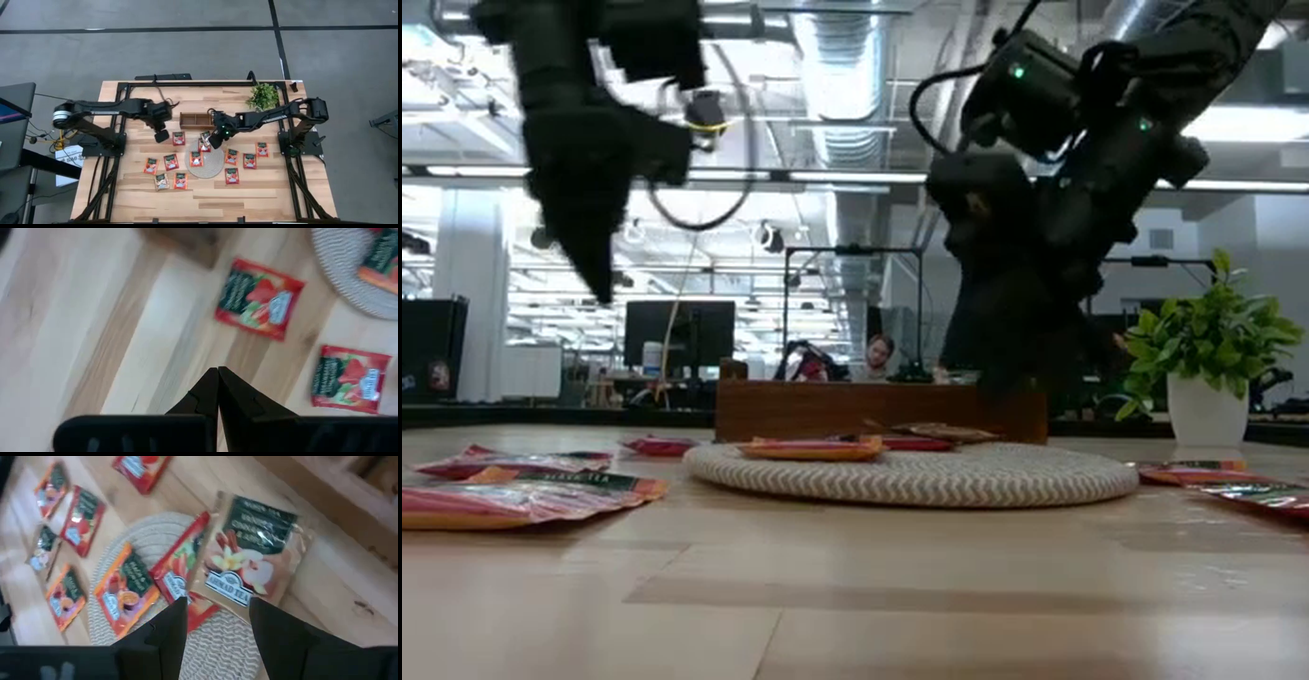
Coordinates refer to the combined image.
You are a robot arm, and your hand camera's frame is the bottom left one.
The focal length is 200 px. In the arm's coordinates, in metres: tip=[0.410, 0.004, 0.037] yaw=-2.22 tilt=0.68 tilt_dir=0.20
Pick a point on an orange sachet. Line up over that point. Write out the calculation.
Orange sachet: pixel (124, 590)
Where the gripper would land: (241, 599)
Offset right in the picture ≈ -0.117 m
Offset up in the picture ≈ 0.002 m
Picture right, in the arm's axes = (cos(yaw), sin(yaw)) = (cos(-2.22), sin(-2.22)) = (-0.605, -0.797)
Picture up, in the arm's axes = (-sin(yaw), cos(yaw)) = (0.797, -0.605)
Move = offset right · picture right + offset up · picture up = -0.117 · (-0.605, -0.797) + 0.002 · (0.797, -0.605) = (0.072, 0.092) m
New position = tip + move = (0.410, 0.004) + (0.072, 0.092) = (0.482, 0.096) m
Distance to move = √(0.072² + 0.092²) = 0.117 m
Already lined up (within 0.02 m)? 0.117 ≥ 0.02, so no
